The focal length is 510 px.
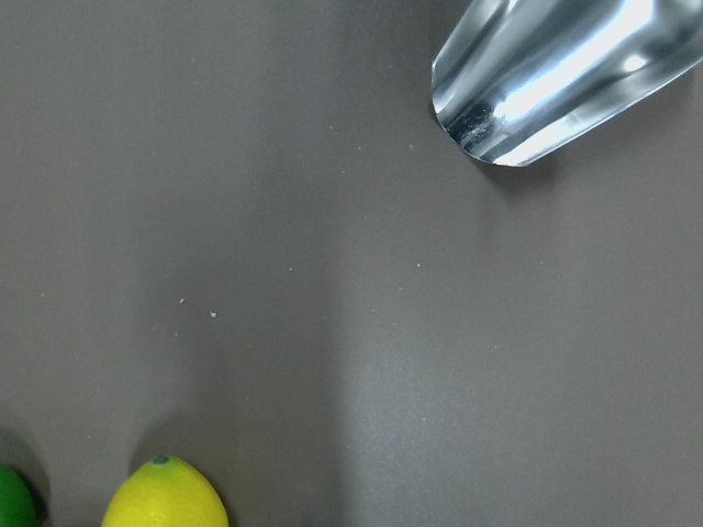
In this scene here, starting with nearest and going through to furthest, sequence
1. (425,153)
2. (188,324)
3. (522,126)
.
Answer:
(522,126) → (425,153) → (188,324)

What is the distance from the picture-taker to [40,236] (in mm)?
294

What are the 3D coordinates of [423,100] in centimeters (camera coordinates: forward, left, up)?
(27.1, -3.8, 8.6)

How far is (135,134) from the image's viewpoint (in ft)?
0.931

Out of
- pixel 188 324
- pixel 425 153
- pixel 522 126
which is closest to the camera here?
pixel 522 126

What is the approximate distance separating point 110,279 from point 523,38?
0.256 metres

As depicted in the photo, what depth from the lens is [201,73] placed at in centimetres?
27.7

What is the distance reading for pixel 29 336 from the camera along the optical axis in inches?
11.89

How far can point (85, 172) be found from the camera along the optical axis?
0.288 m

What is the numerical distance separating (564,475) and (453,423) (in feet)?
0.230

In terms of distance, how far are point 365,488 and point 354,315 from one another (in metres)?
0.103

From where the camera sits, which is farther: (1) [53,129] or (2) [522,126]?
(1) [53,129]

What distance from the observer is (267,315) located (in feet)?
0.952

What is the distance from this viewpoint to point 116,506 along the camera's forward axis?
257 mm

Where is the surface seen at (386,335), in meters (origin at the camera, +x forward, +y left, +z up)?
(0.287, -0.019, -0.042)

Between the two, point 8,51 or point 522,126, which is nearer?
point 522,126

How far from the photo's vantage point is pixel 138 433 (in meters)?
0.304

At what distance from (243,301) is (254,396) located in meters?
0.057

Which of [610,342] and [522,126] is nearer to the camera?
[522,126]

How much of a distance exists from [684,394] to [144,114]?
33.7 centimetres

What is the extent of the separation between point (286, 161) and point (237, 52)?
0.064 m

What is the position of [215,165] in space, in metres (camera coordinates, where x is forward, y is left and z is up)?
(0.282, 0.076, 0.054)

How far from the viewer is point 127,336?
29.8 centimetres
